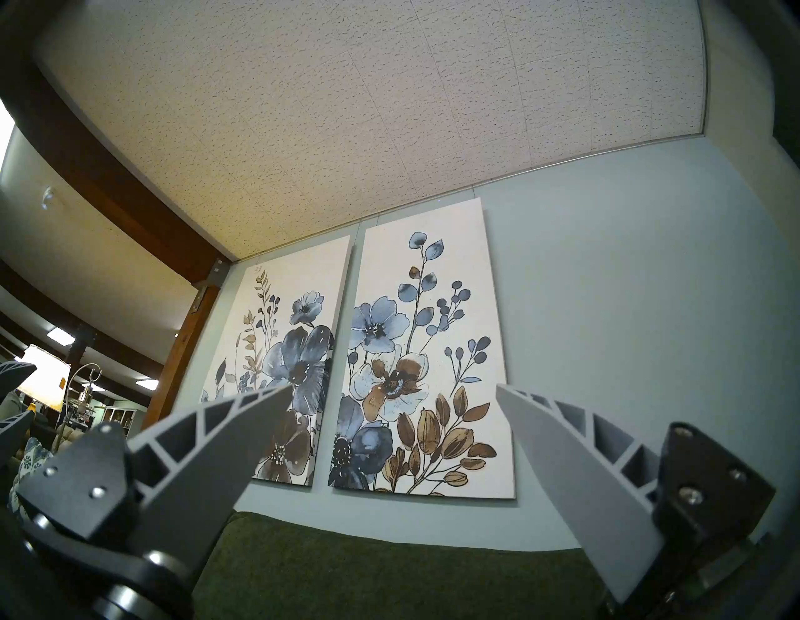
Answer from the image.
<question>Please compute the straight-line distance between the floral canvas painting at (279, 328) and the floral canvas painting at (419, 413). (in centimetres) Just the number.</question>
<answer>83.6</answer>
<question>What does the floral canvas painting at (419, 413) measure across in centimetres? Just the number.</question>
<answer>60.6</answer>
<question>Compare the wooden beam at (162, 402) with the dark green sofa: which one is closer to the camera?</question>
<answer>dark green sofa</answer>
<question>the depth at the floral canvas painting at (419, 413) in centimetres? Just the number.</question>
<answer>99.1</answer>
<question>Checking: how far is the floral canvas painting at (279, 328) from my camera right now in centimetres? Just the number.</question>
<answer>146.1</answer>
